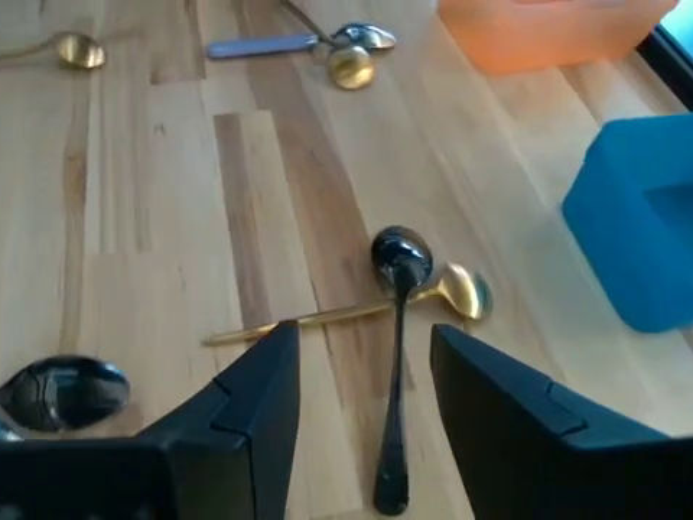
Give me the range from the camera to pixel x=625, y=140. Along the camera's viewing axis, pixel x=625, y=140 is 0.308 m out.
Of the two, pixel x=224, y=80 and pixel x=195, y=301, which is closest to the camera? Of the two, pixel x=224, y=80 and pixel x=195, y=301, the one nearest the camera is pixel x=195, y=301.
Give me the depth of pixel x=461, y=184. As far as I can tell, pixel x=461, y=184 is 0.341 m from the camera.
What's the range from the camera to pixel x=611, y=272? Along the camera's viewing axis, pixel x=611, y=272 is 0.298 m out.
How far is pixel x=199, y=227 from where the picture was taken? In camera coordinates, pixel x=199, y=227 has a depth of 0.296 m.
